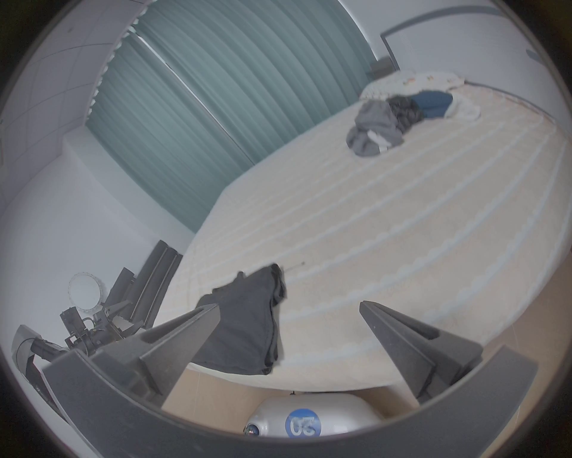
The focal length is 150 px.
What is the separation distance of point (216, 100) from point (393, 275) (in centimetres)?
187.4

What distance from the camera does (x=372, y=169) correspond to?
371 millimetres

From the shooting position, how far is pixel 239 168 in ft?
5.590

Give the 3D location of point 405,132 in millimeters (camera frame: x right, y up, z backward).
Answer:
(399, 323, -380)

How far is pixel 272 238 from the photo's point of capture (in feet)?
1.462

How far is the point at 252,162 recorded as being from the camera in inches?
65.29

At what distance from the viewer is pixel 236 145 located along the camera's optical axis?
1516 mm

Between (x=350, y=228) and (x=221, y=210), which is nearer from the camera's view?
(x=350, y=228)

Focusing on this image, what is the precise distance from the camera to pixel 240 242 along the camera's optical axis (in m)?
0.542

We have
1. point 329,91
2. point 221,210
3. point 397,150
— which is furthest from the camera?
point 329,91

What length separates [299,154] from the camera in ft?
2.637

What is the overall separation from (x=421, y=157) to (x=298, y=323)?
0.468m

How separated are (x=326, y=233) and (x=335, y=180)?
0.197 meters

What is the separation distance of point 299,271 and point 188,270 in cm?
64.6

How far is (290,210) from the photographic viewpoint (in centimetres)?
48.4

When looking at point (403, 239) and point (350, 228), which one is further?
point (350, 228)

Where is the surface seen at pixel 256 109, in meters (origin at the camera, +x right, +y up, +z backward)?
(-0.292, 1.180, -1.272)

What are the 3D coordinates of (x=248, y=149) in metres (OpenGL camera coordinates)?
(-0.414, 0.872, -1.558)

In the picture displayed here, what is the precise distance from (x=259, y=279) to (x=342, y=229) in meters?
0.213

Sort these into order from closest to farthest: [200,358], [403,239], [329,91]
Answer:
[403,239], [200,358], [329,91]

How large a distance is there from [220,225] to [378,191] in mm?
747

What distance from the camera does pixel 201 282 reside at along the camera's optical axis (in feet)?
1.737

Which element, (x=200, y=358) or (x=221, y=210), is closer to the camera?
(x=200, y=358)
